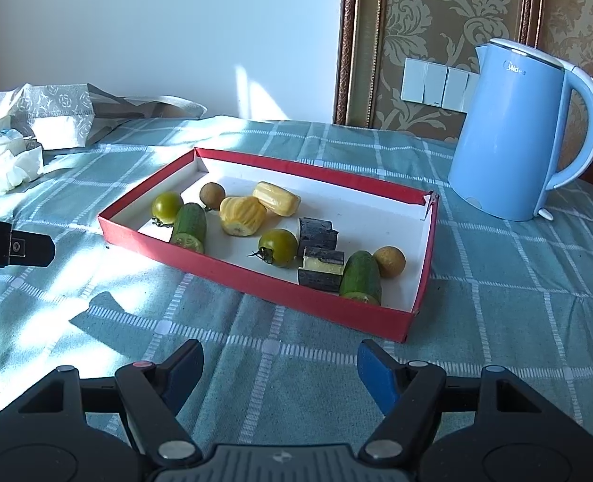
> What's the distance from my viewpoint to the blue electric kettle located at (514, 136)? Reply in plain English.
It's 14.8 inches away.
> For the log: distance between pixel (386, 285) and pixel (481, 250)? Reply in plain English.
I get 5.8 inches.
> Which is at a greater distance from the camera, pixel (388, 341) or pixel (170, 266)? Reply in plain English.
That would be pixel (170, 266).
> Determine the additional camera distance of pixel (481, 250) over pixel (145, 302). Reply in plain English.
Something like 3.2 inches.
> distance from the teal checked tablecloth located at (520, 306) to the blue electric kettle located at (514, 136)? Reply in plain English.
Close to 8.7 inches.
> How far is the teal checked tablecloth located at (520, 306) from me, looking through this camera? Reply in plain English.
It's about 11.7 inches away.
